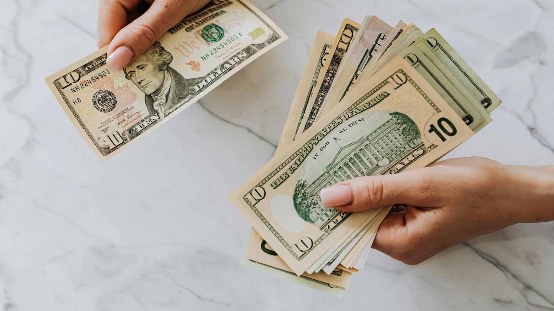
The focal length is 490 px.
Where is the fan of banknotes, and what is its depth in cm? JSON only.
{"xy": [354, 137], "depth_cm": 32.3}
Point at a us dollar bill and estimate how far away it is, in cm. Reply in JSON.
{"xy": [344, 155], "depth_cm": 32.3}
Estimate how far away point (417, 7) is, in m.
0.391
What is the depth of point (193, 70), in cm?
35.2
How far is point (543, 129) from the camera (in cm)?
37.5
